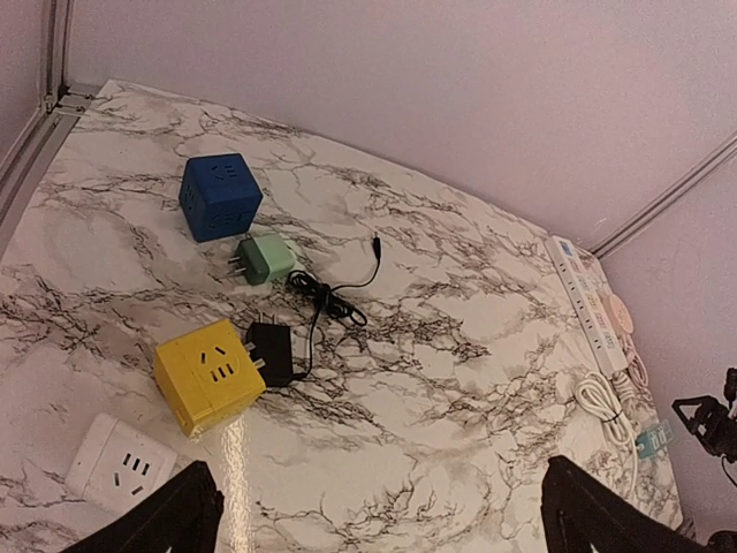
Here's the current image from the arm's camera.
[request] With y measured downward from the top of the image, whose center has the lower y number, the yellow cube socket @ (205, 373) or the green adapter?
[reply] The green adapter
[request] Suppose the image were accidentally flipped horizontally. Would the green adapter then show up to the right or left of the white socket @ (119, 467)?
[reply] Left
[request] If someone looked at this image through the back of the sheet, on which side of the white socket @ (119, 467) would they see the black plug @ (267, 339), right or left?
[reply] Left
[request] Is the claim 'the white socket @ (119, 467) is nearer the camera than the black plug' true?
[reply] Yes
[request] If a cord tied at the lens exactly reached the green adapter, would it be too short for the white socket @ (119, 467)?
[reply] No
